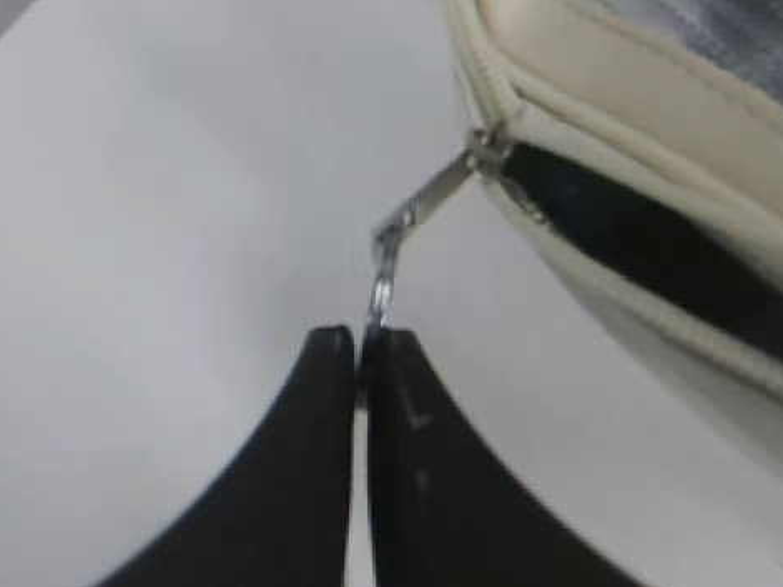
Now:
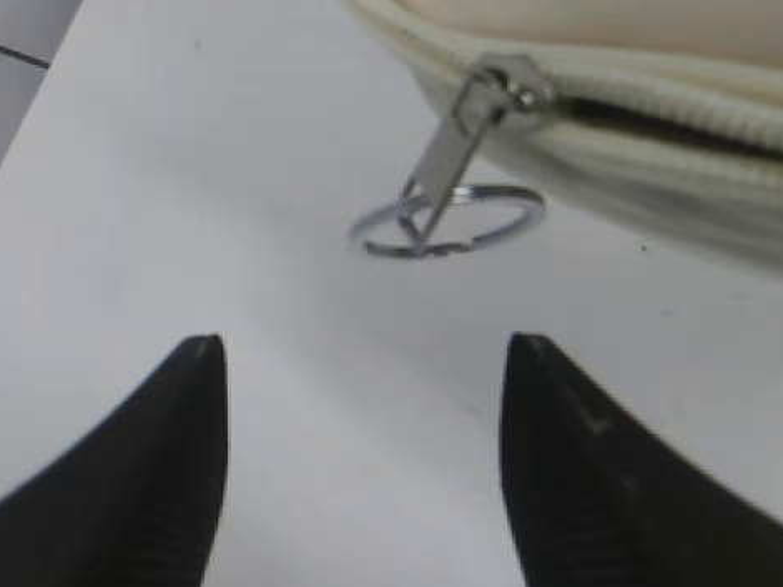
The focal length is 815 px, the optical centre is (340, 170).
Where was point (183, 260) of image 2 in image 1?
[200, 129]
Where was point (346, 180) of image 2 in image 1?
[377, 102]
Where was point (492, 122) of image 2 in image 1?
moved
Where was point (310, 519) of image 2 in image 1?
[256, 376]
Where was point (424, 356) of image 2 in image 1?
[403, 267]
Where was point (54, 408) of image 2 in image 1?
[31, 224]
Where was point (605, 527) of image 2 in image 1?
on the gripper
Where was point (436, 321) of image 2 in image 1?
[423, 241]
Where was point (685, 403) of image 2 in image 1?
[619, 357]
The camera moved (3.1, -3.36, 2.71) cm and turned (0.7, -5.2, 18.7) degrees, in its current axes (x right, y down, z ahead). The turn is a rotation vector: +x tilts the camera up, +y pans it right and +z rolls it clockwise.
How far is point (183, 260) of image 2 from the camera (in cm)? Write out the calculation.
In image 1: (200, 129)
Lens distortion: small
Without the rotation = (200, 129) rotated by (-0.7, 5.2, -18.7) degrees = (270, 174)
Shift in x = 270 − 183 = 87 px
Pixels from centre = 270 − 340 = -70 px
Depth = (focal length × move right − pixels from centre × move ahead) ÷ shift = (815 × 3.1 − (-70) × 2.71) ÷ 87 = (2526.5 − (-189.7)) ÷ 87 = 2716.2 ÷ 87 = 31.2 cm
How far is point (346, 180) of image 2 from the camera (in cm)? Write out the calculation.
In image 1: (377, 102)
Lens distortion: small
Without the rotation = (377, 102) rotated by (-0.7, 5.2, -18.7) degrees = (428, 91)
Shift in y = 91 − 180 = -89 px
Pixels from centre = 91 − 170 = -79 px
Depth = (focal length × move down − pixels from centre × move ahead) ÷ shift = (815 × (-3.36) − (-79) × 2.71) ÷ (-89) = (-2738.4 − (-214.09)) ÷ (-89) = -2524.31 ÷ (-89) = 28.4 cm
